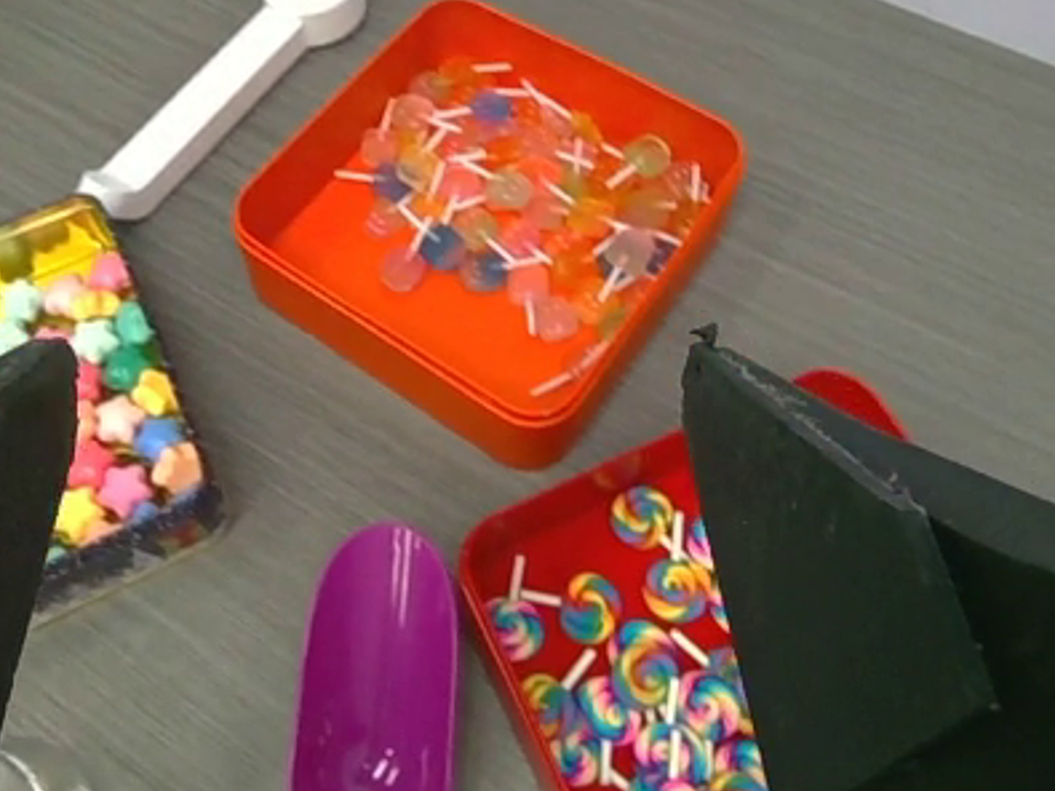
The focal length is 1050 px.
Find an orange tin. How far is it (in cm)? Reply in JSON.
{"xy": [463, 383], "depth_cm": 43.2}
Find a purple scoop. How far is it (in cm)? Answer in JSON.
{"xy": [375, 714], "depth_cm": 39.4}
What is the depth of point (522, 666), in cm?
41.6
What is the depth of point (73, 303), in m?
0.505
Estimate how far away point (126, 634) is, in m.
0.440
